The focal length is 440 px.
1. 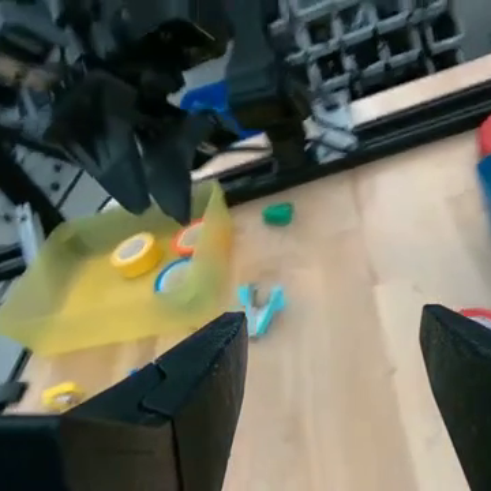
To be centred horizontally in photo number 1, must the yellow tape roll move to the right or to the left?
right

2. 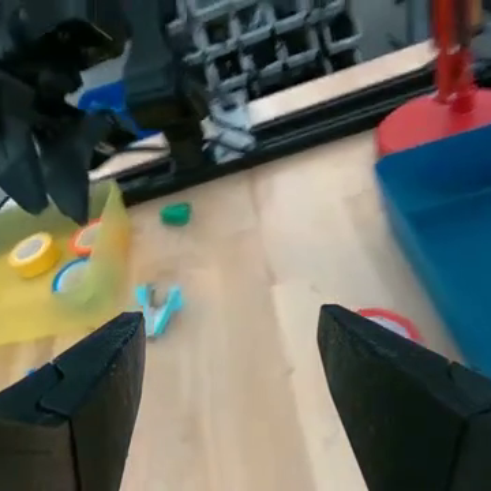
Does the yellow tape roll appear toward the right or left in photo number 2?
left

